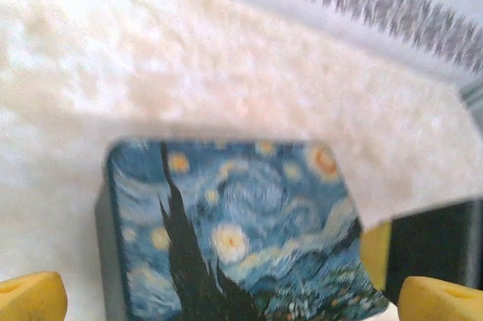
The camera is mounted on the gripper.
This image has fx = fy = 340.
Question: fingertips—the starry-night painted tin seen at <229, 239> distance? Reply in plain English.
Answer: Around 0.097 meters to the starry-night painted tin seen at <229, 239>.

